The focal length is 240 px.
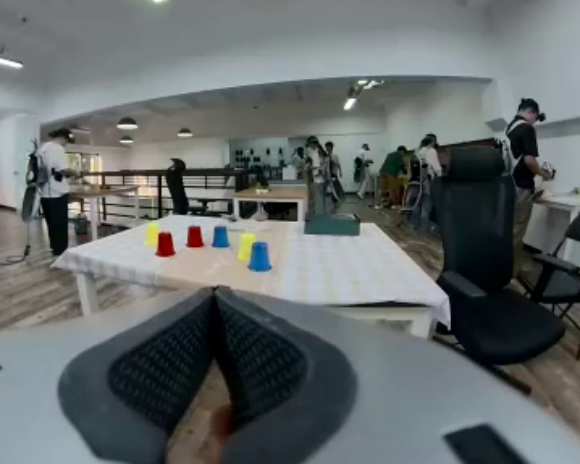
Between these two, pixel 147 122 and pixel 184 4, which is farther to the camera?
pixel 147 122

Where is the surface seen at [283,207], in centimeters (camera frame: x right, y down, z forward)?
(-9.7, -38.6, 403.0)

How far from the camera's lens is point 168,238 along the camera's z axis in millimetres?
780

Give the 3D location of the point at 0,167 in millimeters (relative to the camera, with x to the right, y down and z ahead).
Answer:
(-6208, -1021, 2835)

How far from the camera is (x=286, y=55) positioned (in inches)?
102.85

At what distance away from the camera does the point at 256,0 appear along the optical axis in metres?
2.383

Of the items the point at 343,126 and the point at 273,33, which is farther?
the point at 343,126

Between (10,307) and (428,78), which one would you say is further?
(428,78)

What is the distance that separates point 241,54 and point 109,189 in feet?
8.668

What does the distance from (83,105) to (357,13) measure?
474.5 cm

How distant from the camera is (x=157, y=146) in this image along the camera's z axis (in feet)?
16.983

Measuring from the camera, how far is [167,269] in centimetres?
68.5

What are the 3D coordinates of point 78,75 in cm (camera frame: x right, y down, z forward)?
(-380.2, -277.7, 273.4)

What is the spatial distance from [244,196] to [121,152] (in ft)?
15.492

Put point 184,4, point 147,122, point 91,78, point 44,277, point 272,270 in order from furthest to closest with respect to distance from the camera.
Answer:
point 147,122
point 91,78
point 184,4
point 44,277
point 272,270

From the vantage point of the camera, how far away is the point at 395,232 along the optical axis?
13.163 feet

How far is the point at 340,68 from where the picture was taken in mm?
2622

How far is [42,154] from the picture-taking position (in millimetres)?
1773

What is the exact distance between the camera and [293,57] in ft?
8.579

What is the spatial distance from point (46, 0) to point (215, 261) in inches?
174.09

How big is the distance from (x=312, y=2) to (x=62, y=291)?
4.332 metres

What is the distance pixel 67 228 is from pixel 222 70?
2.936 m

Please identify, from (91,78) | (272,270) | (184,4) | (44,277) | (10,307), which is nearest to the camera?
(272,270)
